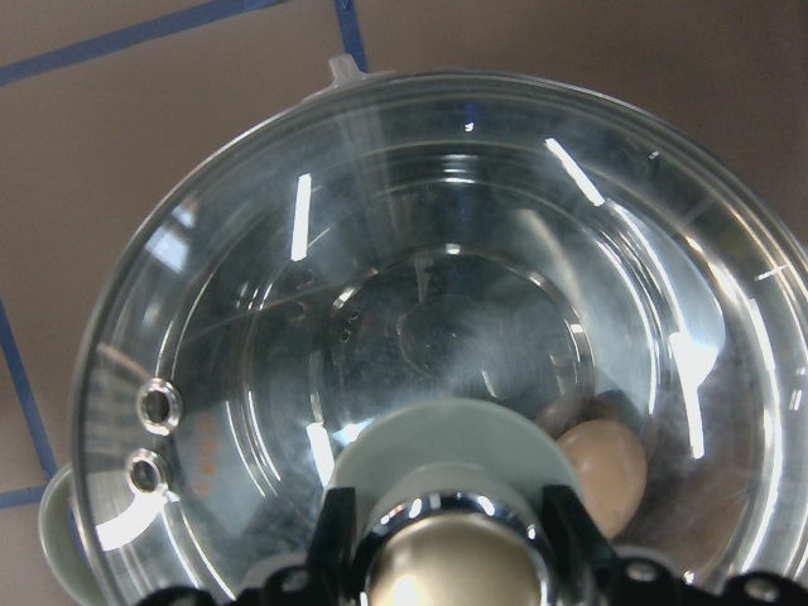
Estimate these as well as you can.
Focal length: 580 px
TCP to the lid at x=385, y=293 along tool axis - 0.07 meters.
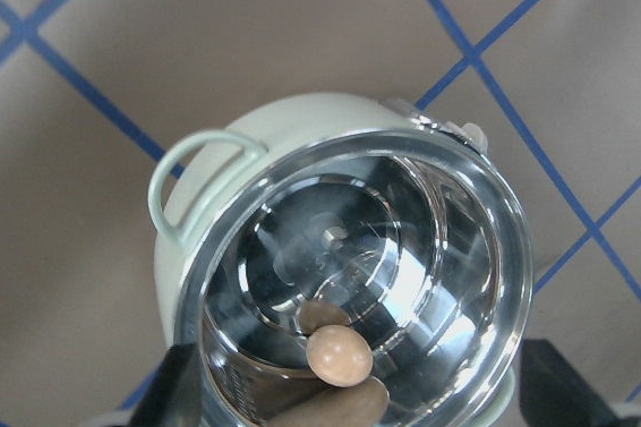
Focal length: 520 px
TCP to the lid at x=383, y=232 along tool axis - 0.27 meters.
